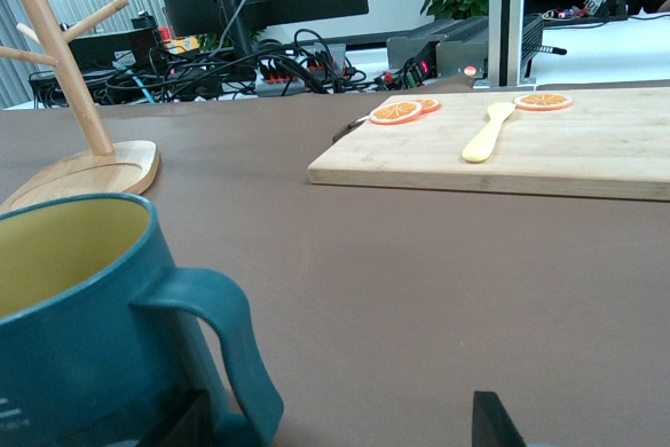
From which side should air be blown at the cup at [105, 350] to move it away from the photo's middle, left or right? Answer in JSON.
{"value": "right"}
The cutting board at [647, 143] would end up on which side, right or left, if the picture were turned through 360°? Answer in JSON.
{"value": "right"}
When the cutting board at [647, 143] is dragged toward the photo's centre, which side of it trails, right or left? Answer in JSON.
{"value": "right"}
